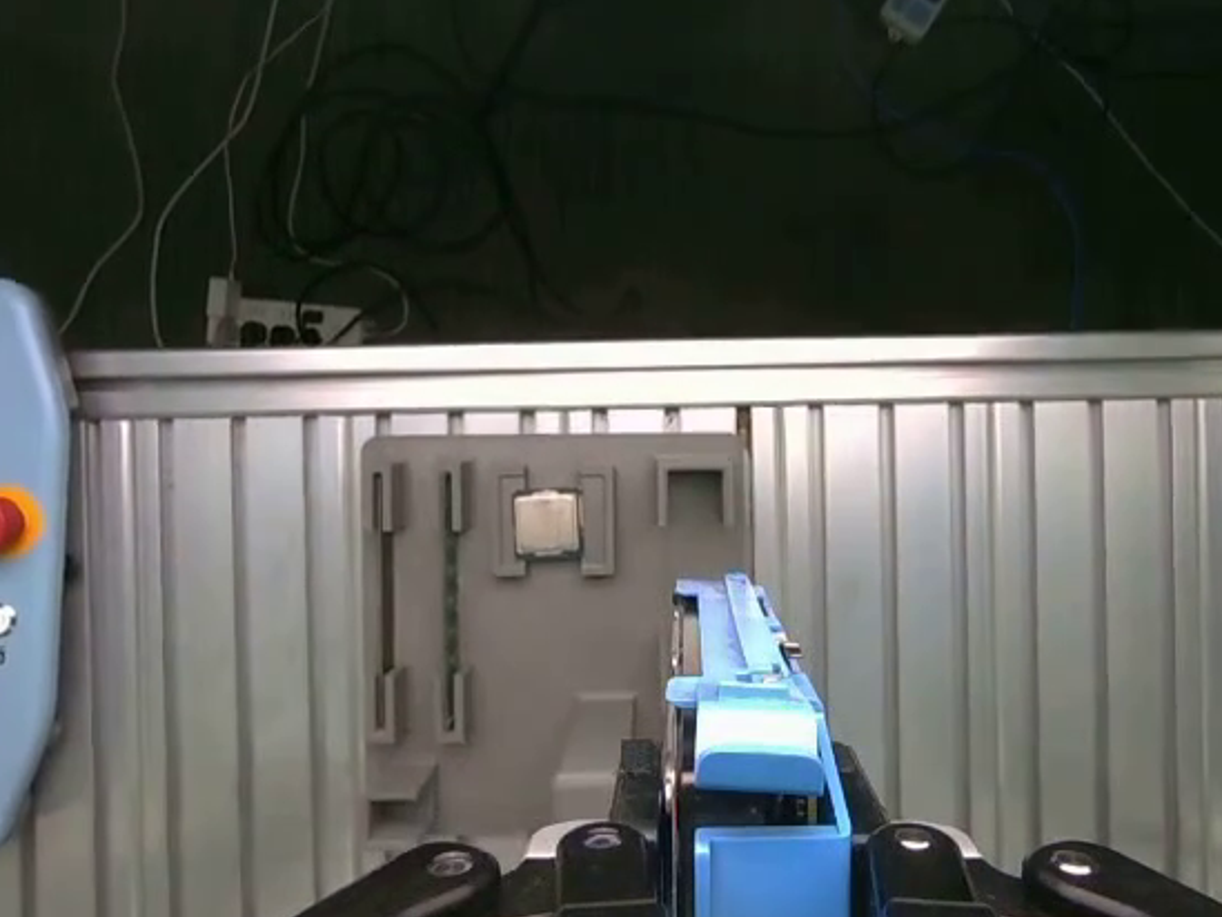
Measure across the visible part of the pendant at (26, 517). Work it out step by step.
True size ≈ 26.7 cm
Edges: (26, 288), (26, 804)
Size in pixels = 804 - 288 = 516 px
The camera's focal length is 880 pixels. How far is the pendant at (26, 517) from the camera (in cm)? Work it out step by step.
Depth = focal length × true size / size in pixels = 880 × 26.7 / 516 = 45.5 cm
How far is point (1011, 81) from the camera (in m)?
1.309
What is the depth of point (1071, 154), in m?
1.316
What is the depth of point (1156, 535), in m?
0.491
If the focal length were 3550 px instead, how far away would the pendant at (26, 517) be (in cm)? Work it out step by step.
Depth = focal length × true size / size in pixels = 3550 × 26.7 / 516 = 183.7 cm
